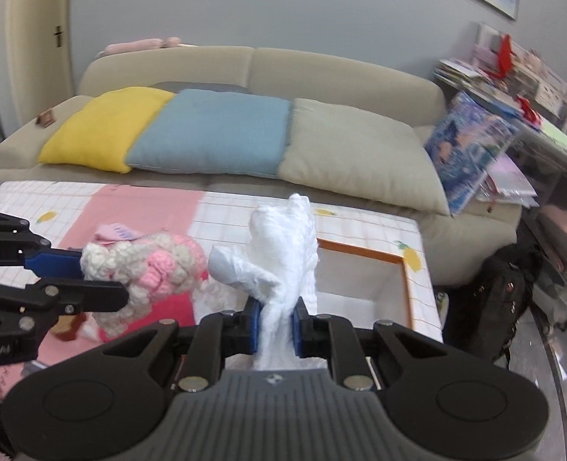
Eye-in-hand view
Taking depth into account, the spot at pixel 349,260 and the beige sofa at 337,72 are 1.046 m apart.
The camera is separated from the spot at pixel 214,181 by 0.701 m.
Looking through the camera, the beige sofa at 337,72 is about 1.111 m away.
